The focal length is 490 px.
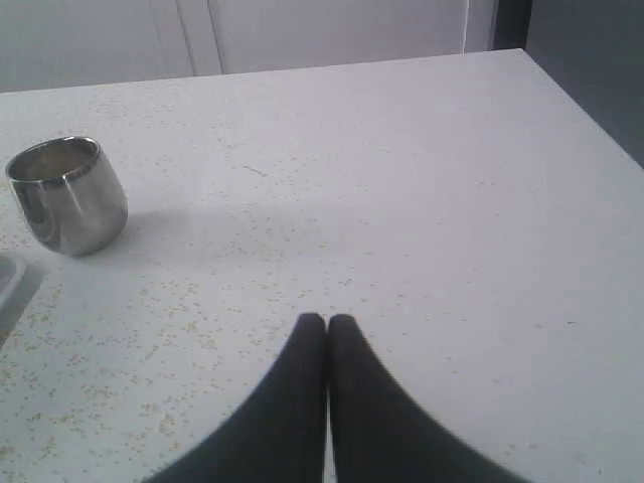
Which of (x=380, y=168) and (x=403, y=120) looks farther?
(x=403, y=120)

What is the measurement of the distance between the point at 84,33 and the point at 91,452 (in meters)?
1.04

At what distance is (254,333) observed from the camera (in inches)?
13.42

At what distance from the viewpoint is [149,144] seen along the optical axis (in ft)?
1.80

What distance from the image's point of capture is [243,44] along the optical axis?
1.11m

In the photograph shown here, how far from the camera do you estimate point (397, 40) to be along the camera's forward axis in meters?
1.11

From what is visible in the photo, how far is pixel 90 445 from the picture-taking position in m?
0.28

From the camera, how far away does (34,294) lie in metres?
0.38

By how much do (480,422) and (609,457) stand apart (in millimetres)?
65

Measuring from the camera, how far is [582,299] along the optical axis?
0.35m

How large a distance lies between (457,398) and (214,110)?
0.45 meters

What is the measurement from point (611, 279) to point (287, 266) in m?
0.24

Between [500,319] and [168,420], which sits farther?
[500,319]

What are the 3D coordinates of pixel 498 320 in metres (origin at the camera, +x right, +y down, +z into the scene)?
(0.120, 0.068, 0.338)

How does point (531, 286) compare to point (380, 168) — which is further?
point (380, 168)

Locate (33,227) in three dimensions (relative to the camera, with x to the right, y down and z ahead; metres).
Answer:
(-0.215, 0.006, 0.376)

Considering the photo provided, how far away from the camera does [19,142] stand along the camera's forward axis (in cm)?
56.1

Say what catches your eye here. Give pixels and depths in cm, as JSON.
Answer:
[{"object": "cup", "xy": [68, 196], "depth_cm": 36.3}]
